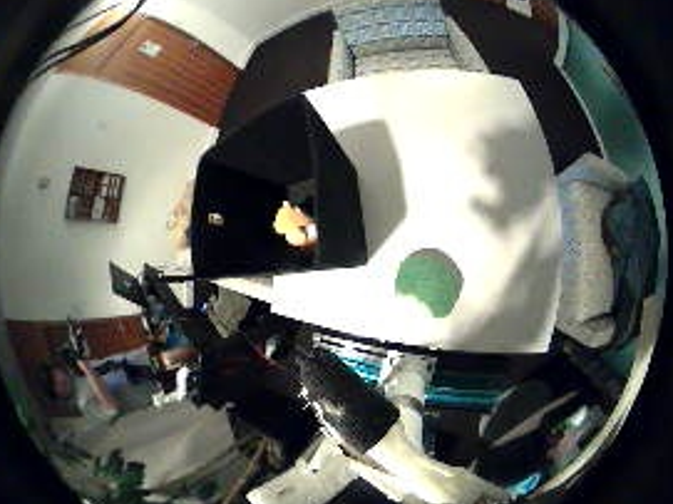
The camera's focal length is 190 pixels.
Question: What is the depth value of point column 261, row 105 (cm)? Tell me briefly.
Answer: Somewhere near 173.5 centimeters.

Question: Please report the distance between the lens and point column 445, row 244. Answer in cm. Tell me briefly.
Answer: Looks like 39.7 centimeters.

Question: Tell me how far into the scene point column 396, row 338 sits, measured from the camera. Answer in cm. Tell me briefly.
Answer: It's about 42.4 centimeters away.

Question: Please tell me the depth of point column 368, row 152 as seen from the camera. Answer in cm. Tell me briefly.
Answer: Depth: 47.6 centimeters.

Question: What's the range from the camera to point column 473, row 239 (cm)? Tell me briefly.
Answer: Roughly 37.3 centimeters from the viewpoint.

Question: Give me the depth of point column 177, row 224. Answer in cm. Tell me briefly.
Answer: Depth: 75.8 centimeters.

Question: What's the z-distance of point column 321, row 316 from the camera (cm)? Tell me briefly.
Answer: Close to 50.2 centimeters.

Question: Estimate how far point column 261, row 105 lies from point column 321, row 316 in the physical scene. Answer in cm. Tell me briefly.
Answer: Estimated: 240.6 centimeters.

